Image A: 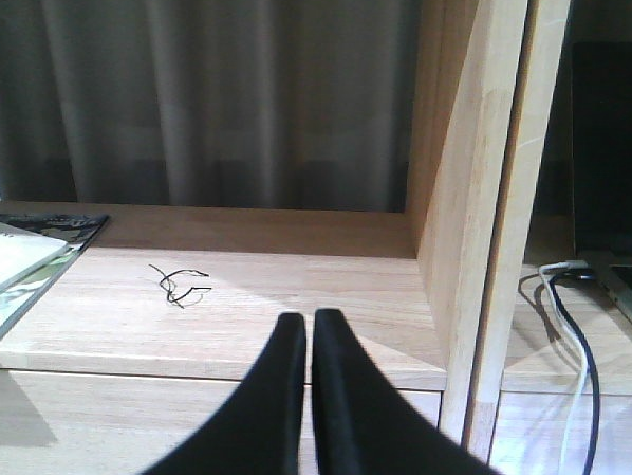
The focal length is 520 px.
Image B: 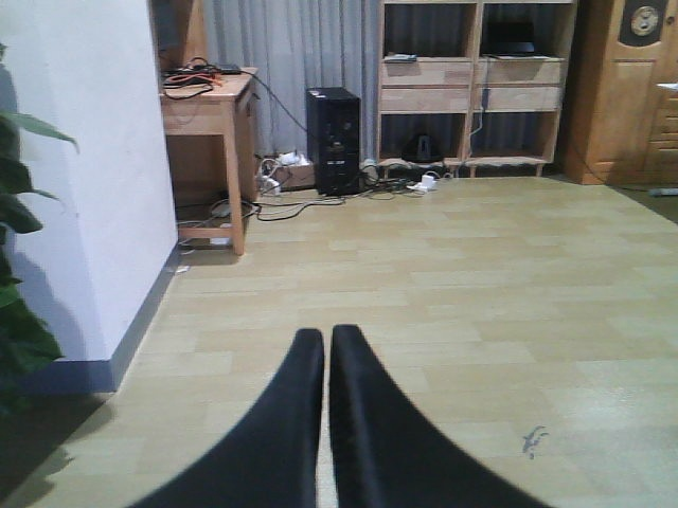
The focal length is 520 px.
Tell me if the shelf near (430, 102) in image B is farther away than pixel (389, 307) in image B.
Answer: yes
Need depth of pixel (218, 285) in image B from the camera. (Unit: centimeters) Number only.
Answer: 214.8
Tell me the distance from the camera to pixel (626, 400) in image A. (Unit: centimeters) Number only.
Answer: 39.0
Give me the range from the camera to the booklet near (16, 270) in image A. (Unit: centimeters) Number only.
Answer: 47.8
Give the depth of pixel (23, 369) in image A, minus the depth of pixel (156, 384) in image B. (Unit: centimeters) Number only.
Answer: -116.5
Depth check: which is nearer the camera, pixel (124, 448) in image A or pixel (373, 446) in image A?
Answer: pixel (373, 446) in image A
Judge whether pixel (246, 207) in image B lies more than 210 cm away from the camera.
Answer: yes
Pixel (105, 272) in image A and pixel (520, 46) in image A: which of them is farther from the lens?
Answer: pixel (105, 272) in image A
